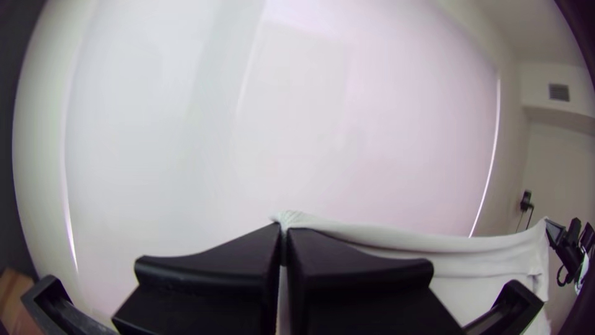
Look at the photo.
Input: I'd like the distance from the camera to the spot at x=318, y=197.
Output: Around 0.531 m.
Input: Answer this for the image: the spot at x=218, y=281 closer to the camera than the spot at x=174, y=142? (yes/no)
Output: Yes.
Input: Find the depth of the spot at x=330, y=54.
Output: Around 0.485 m.
